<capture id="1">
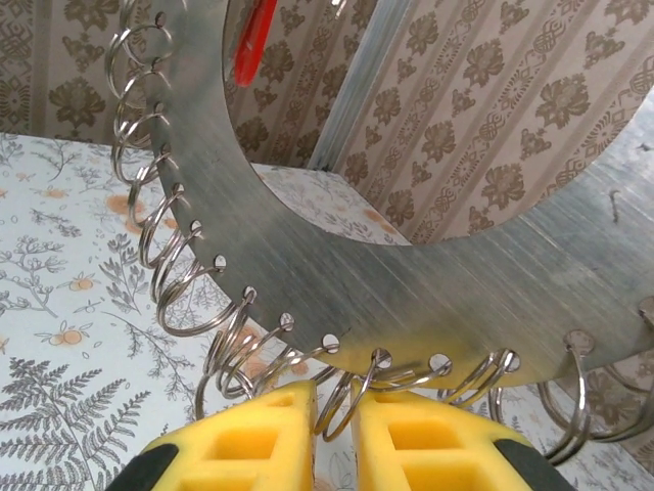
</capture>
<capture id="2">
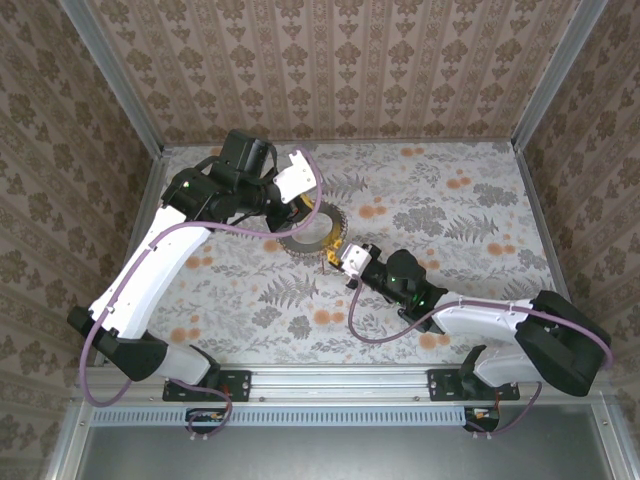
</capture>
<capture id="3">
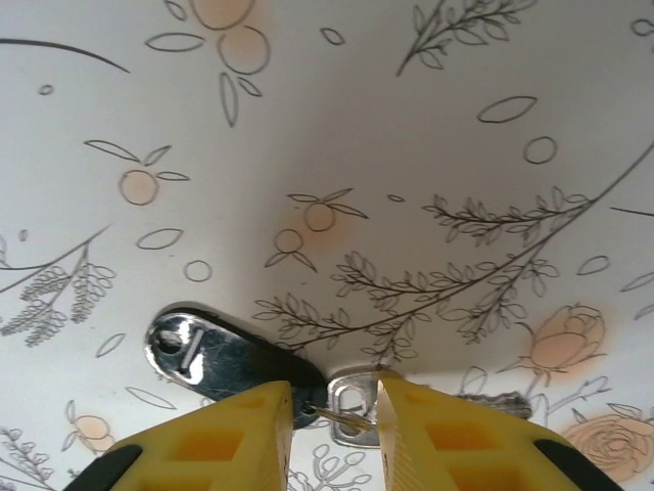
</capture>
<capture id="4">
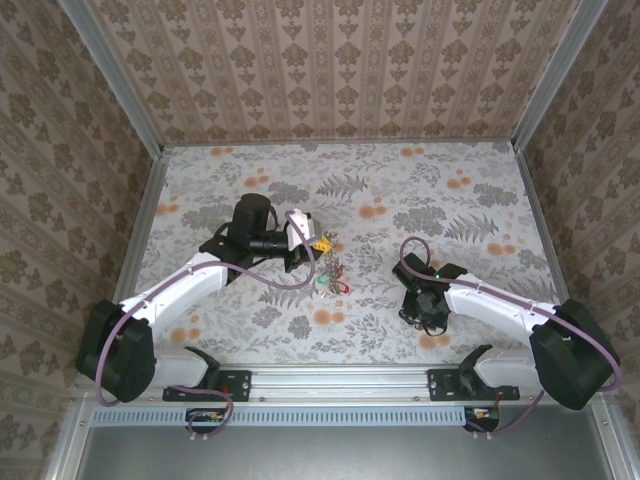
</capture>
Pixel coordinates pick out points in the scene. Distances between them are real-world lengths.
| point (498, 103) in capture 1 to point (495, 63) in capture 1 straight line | 6 cm. |
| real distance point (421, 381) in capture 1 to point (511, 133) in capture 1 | 61 cm. |
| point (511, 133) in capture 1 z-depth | 59 cm. |
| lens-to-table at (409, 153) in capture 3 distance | 8 cm. |
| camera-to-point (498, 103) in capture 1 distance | 60 cm. |
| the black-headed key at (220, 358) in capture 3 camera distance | 10 cm. |
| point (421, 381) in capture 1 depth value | 8 cm. |
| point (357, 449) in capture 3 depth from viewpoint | 11 cm. |
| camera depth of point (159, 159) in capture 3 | 8 cm. |
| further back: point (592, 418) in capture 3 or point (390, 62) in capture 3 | Point (592, 418) in capture 3. |
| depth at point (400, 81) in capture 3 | 8 cm. |
